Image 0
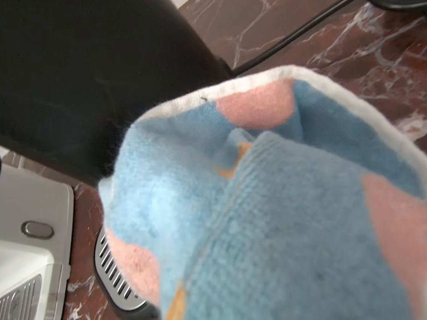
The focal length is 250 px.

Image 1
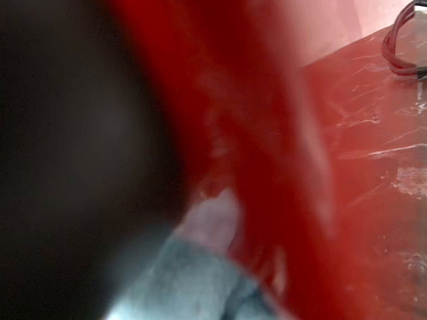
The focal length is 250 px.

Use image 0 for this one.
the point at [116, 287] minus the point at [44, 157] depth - 11.4cm
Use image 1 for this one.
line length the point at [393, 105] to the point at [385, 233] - 14.0cm
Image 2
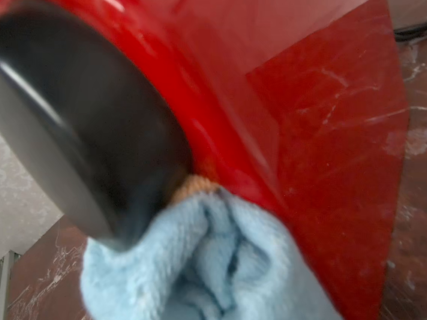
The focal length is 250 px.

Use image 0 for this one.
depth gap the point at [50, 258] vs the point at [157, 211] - 22.0cm
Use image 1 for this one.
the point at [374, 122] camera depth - 23.7cm
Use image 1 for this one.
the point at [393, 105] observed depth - 24.4cm
